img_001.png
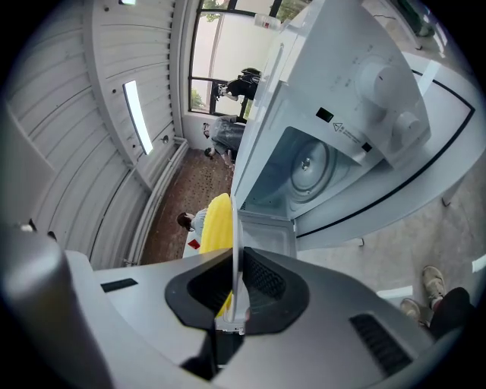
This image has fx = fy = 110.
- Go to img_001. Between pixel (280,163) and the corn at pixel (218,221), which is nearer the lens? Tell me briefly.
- The corn at pixel (218,221) is the nearer one.
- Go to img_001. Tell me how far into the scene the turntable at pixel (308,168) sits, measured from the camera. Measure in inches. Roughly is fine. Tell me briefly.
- Looks like 13 inches.
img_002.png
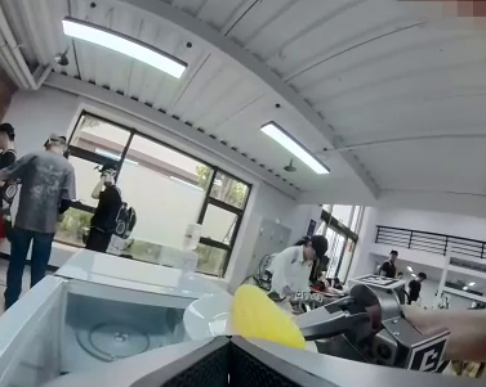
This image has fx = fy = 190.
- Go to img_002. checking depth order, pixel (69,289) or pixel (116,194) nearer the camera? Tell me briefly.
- Closer: pixel (69,289)
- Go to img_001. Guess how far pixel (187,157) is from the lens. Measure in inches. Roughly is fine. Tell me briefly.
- The depth is 129 inches.
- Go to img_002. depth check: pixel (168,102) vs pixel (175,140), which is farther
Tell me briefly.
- I think pixel (175,140).
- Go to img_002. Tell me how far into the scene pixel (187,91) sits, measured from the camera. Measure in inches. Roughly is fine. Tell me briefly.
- It's roughly 97 inches from the lens.
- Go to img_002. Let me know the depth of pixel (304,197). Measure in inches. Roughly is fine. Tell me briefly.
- Depth: 178 inches.
